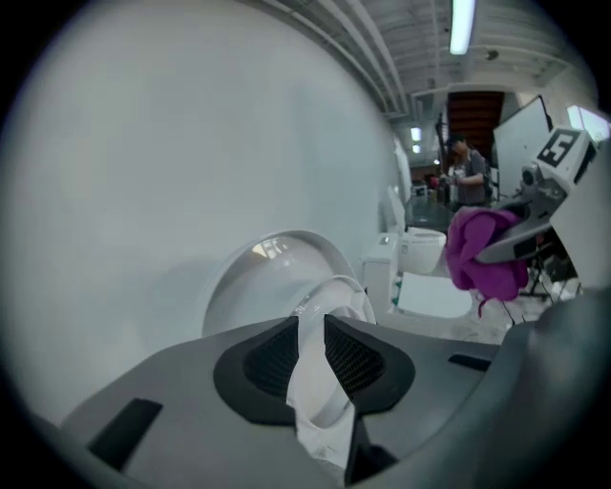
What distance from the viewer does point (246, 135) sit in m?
0.450

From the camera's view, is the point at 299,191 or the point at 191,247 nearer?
the point at 191,247

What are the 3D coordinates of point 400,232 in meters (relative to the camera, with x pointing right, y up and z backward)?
(1.037, 0.140, -1.541)

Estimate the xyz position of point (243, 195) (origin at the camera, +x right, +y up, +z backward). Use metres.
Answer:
(-0.243, 0.176, -0.476)

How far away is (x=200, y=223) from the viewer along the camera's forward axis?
1.228ft

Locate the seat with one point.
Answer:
(343,283)

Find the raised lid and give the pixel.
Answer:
[250, 287]

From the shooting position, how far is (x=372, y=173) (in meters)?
1.467

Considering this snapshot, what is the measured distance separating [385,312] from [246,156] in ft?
3.322

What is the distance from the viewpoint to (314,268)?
315 mm

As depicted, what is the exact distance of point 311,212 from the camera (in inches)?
29.33

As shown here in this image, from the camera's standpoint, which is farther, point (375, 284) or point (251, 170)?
point (375, 284)

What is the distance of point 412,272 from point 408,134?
4.725 m

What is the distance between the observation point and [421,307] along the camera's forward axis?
635 millimetres

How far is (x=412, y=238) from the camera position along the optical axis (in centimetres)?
144.8

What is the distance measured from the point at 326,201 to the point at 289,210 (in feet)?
0.948

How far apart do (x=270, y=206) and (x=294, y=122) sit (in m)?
0.486

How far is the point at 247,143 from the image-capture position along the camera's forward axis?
46.0cm
